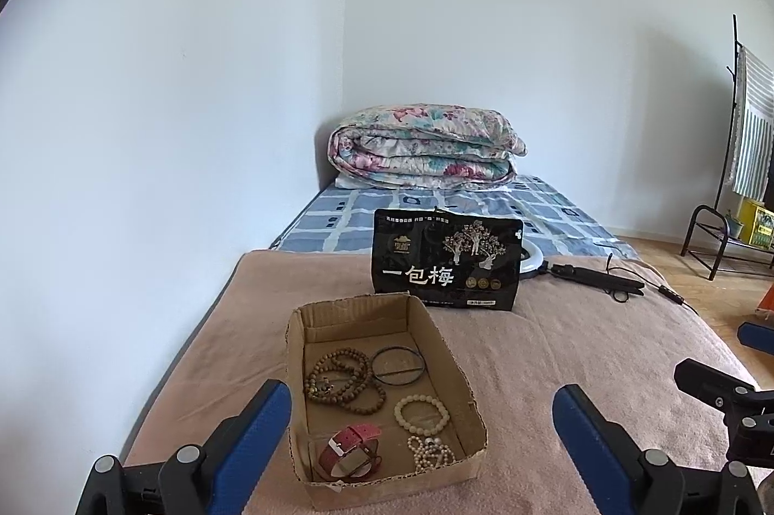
Would the lens need a longer focus distance for the black snack pouch than for the red watch?
Options: no | yes

yes

Using a depth slice that isolates whichever of the red watch and the black snack pouch is nearer, would the slice contain the black snack pouch?
Options: no | yes

no

